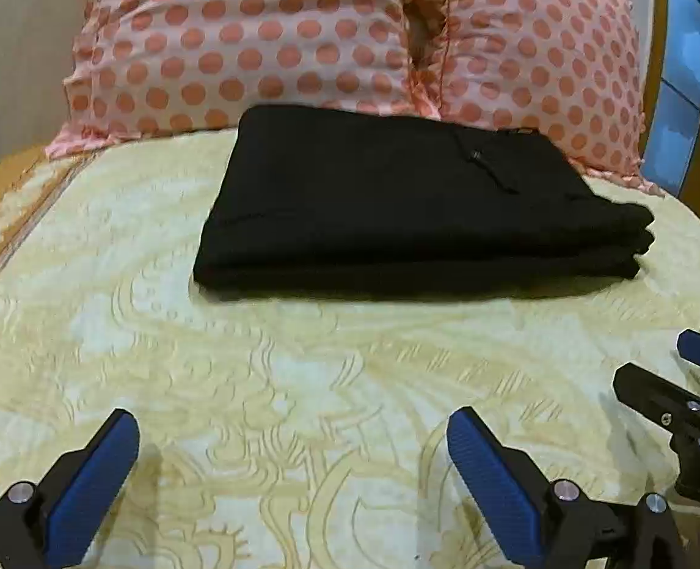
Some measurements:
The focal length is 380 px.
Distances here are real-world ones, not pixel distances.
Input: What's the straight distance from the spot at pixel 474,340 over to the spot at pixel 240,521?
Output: 12.5 centimetres
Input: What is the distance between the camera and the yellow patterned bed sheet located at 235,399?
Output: 12.7 centimetres
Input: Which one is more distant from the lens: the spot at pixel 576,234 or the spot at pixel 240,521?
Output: The spot at pixel 576,234
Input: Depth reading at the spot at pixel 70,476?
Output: 6.0 centimetres
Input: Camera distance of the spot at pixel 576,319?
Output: 18.9 centimetres
